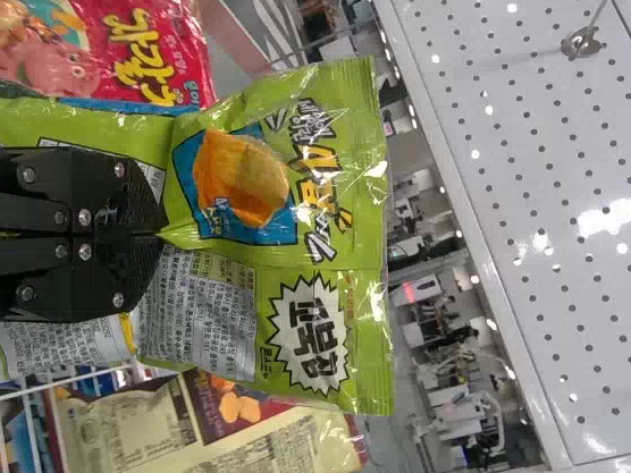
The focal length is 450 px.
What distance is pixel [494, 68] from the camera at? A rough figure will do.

39cm

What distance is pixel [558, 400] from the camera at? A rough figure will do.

34cm

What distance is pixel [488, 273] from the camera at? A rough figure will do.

37cm

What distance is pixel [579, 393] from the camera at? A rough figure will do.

34cm

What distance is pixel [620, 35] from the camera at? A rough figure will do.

36cm

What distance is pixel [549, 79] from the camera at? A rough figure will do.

37cm

